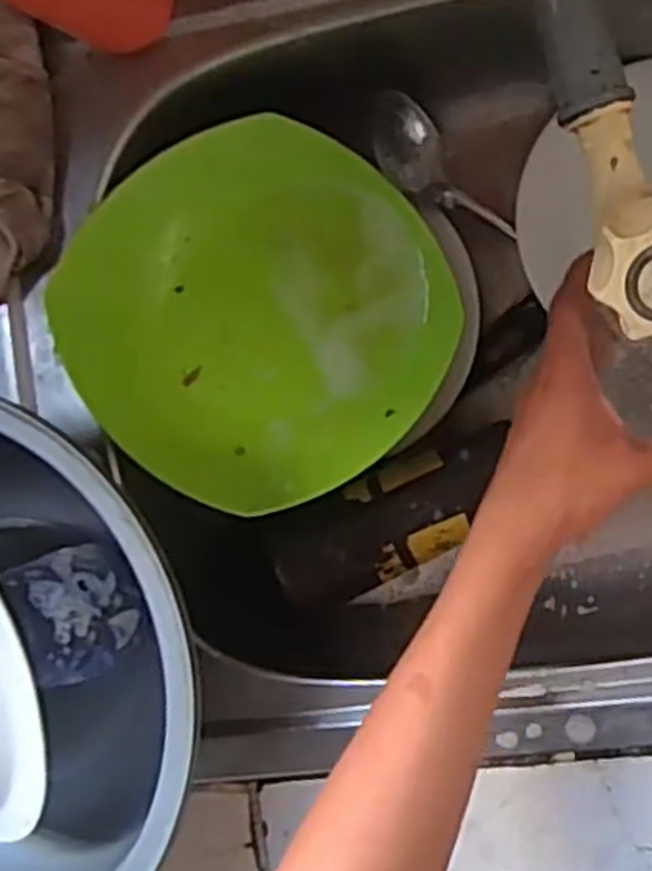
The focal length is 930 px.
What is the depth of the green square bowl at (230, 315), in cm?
54.7
